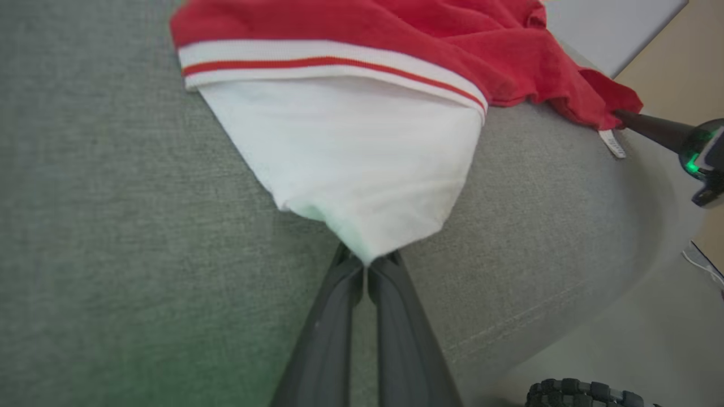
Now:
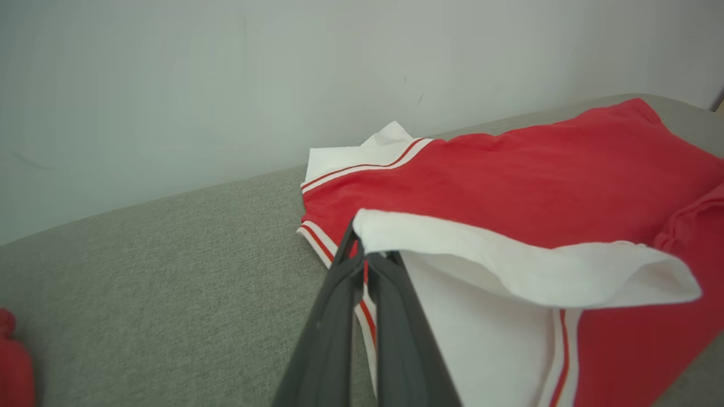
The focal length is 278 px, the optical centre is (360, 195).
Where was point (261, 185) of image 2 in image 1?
out of view
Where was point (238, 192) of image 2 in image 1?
out of view
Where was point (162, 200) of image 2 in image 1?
out of view
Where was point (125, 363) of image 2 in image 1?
out of view
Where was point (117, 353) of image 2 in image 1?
out of view
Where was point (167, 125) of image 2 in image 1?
out of view
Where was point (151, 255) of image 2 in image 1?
out of view
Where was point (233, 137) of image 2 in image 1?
out of view
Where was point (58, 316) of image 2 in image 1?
out of view
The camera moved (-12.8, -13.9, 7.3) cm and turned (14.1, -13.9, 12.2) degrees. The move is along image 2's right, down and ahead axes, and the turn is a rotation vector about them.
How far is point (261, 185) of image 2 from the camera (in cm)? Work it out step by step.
Same point in image 1: out of view, so can't triangulate
Depth ≈ 27.0 cm
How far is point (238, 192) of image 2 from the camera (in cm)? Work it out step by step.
Same point in image 1: out of view, so can't triangulate
Depth ≈ 26.1 cm
